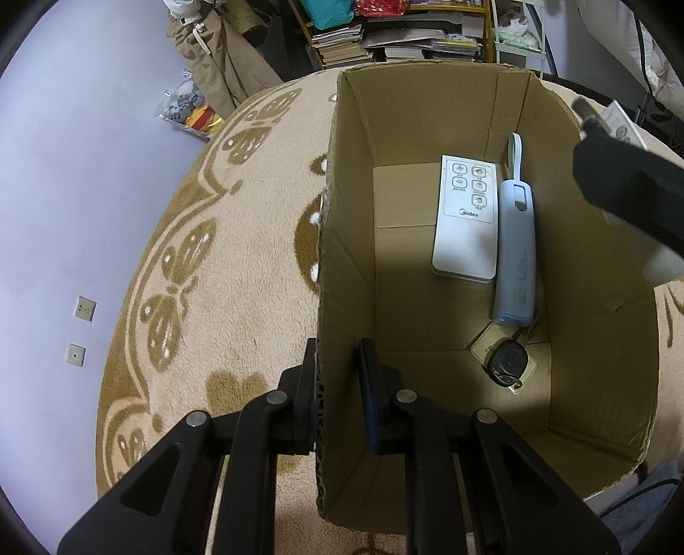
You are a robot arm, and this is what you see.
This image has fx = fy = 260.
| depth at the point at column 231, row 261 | 25.4 cm |
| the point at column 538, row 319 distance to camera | 15.0 cm |
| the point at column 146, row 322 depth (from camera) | 27.8 cm |
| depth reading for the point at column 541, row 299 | 15.3 cm |
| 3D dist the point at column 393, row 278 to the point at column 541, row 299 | 11.8 cm |
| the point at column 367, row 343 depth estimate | 11.4 cm |
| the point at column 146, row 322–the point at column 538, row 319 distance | 41.9 cm |
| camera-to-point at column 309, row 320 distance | 20.2 cm |
